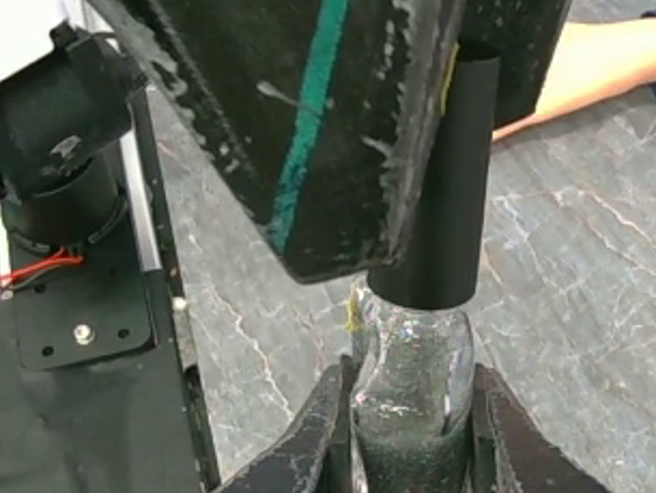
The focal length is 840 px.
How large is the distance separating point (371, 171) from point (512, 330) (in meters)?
0.425

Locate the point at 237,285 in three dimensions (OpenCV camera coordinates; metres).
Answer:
(-0.052, 0.023, 0.504)

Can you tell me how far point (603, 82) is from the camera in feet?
1.791

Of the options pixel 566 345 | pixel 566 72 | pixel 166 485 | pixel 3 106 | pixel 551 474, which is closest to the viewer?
pixel 551 474

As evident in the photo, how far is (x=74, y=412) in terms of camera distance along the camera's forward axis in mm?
462

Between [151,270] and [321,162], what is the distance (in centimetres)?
44.3

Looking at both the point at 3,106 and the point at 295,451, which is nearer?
the point at 295,451

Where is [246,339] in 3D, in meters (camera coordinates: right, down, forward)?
(-0.045, 0.053, 0.486)

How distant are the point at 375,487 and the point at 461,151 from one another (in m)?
0.049

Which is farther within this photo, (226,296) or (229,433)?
(226,296)

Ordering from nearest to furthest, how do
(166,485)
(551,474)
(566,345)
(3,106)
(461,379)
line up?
(551,474)
(461,379)
(3,106)
(166,485)
(566,345)

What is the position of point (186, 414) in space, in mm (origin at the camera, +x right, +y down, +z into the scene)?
(-75, 90, 461)

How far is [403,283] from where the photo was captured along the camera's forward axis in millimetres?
117

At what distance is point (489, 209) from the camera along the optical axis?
1.740 ft

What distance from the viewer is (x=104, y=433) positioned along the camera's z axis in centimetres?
45.5

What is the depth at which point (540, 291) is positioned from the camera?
0.499 metres

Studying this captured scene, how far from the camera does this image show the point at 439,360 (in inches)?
4.62

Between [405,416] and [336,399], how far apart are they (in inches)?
0.67

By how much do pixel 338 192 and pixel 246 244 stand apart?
442mm

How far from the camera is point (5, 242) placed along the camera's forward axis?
1.714 ft

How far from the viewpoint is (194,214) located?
53.1 cm

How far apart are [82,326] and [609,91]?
0.364 m

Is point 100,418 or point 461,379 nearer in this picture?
point 461,379
